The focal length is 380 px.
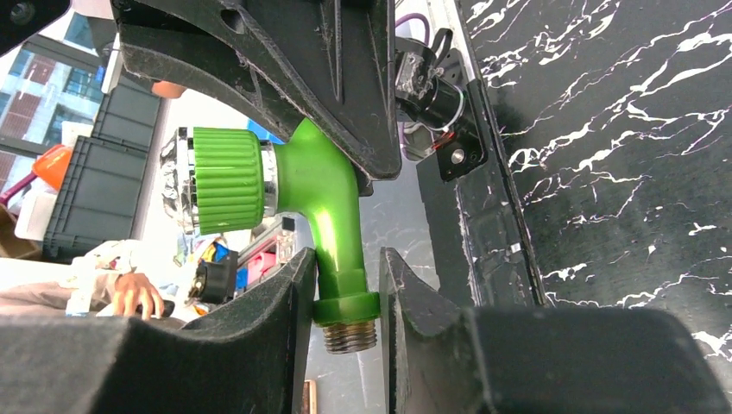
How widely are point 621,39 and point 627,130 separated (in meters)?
0.098

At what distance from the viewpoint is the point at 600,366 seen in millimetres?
31

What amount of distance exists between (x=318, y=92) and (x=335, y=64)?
0.046 feet

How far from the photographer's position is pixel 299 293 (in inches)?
4.27

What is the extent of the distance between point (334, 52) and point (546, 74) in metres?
0.359

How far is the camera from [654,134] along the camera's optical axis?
1.047 feet

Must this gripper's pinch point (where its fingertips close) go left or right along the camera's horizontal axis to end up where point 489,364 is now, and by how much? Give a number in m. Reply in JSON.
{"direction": "right", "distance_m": 0.019}

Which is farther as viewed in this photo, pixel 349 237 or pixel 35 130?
pixel 35 130

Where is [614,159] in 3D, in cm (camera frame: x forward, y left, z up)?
(34.0, -22.7, 4.7)

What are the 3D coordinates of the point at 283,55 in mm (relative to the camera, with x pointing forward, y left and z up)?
(133, 30, 55)

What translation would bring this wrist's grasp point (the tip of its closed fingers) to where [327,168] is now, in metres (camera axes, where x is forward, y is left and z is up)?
(-0.009, 0.007, 0.033)

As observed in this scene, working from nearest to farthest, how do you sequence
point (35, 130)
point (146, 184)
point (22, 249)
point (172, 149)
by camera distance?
point (172, 149)
point (22, 249)
point (146, 184)
point (35, 130)

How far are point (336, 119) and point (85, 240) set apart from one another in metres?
2.208

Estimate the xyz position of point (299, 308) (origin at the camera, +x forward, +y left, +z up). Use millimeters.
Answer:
(109, 19, -28)

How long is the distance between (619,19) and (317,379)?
64.3cm

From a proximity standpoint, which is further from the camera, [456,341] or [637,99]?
[637,99]

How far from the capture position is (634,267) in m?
0.308

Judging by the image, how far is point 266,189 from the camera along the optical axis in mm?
133

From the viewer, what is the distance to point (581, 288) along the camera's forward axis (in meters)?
0.338

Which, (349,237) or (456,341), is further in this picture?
(349,237)

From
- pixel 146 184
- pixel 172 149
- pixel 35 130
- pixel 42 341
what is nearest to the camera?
pixel 42 341

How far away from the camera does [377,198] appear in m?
0.613

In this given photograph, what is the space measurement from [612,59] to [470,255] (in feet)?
0.807

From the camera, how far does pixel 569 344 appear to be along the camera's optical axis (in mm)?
33

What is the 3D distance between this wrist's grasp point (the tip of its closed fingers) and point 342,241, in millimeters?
11

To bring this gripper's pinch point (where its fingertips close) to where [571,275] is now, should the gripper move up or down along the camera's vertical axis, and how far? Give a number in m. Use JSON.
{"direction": "down", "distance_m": 0.043}

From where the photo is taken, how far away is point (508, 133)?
0.439m
